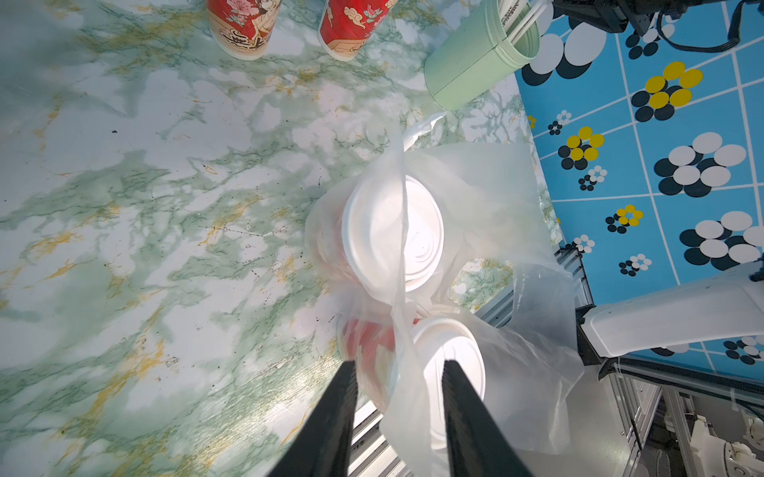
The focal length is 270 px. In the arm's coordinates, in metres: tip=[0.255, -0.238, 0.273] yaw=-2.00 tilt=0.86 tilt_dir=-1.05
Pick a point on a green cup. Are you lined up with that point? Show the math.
Green cup: at (476, 58)
Where the gripper would land if it went straight down: (268, 310)
Offset right in the picture ≈ 0.239 m
Offset up in the picture ≈ 0.336 m
Picture right, in the arm's axes = (cos(yaw), sin(yaw)) = (cos(-2.00), sin(-2.00)) = (-0.416, -0.909)
Picture up, in the arm's axes = (-sin(yaw), cos(yaw)) = (0.909, -0.416)
Move = offset right × picture right + offset up × picture up = 0.239 × (-0.416, -0.909) + 0.336 × (0.909, -0.416) = (0.206, -0.357) m
Goal = tip + move = (0.255, -0.238) + (0.206, -0.357) = (0.461, -0.595) m
Length of the move = √(0.206² + (-0.357)²) = 0.412 m
Lined up (within 0.02 m)? 0.412 ≥ 0.02, so no
